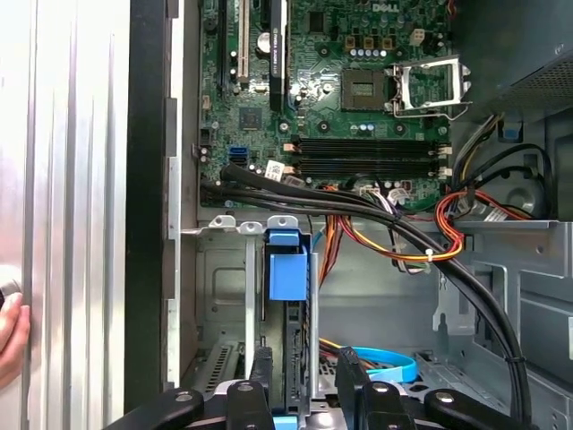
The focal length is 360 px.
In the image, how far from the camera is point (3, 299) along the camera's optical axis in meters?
0.337

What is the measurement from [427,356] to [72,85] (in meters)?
0.452

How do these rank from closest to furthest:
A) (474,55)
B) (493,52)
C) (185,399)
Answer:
(185,399) < (493,52) < (474,55)

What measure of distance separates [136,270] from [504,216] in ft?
0.979

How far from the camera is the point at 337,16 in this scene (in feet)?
1.148

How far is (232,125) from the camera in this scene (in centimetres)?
34.3

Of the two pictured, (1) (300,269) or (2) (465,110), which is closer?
(1) (300,269)

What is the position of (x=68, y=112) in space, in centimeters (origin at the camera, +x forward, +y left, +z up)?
(35.3, 22.0, 10.7)

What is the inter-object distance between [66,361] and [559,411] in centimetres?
41.1

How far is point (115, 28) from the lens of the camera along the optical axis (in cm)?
35.7

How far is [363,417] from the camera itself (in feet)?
0.316

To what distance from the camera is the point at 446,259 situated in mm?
265

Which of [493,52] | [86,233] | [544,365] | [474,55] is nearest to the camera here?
[544,365]

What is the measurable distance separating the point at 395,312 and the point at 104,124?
13.89 inches

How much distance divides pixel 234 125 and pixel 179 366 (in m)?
0.229

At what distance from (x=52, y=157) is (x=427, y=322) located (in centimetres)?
41.7

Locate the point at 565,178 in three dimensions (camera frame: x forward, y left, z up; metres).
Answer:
(0.338, -0.269, 0.039)

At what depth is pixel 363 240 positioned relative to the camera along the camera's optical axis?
0.280 metres

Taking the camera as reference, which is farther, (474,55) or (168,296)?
(474,55)

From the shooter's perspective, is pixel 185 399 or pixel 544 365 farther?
pixel 544 365

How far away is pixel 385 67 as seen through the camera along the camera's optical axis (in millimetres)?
349

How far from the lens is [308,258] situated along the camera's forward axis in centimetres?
21.5

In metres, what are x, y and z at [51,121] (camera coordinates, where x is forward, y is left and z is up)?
(0.352, 0.237, 0.098)
